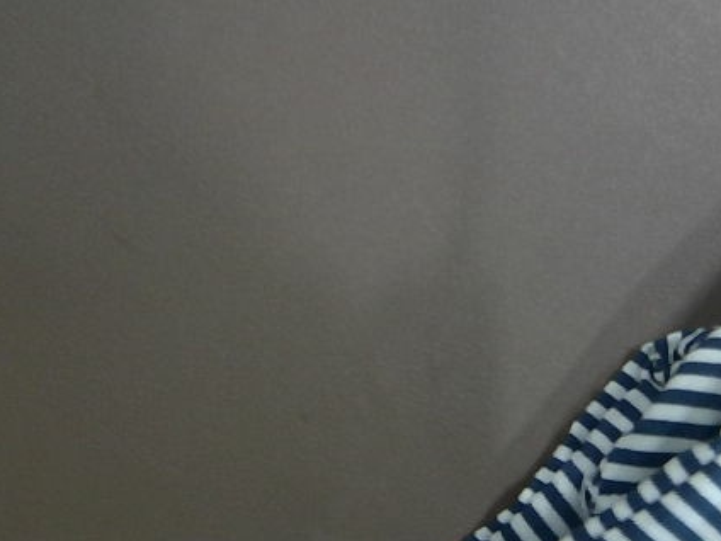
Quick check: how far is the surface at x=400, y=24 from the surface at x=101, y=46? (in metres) 0.063 m
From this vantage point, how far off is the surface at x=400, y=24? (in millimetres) 170 mm
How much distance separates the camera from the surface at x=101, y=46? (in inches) 6.4 in
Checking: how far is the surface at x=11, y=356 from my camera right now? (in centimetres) 16.1 cm
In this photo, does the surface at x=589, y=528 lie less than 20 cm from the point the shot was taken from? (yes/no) yes
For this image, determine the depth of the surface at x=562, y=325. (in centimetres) 17.5 cm
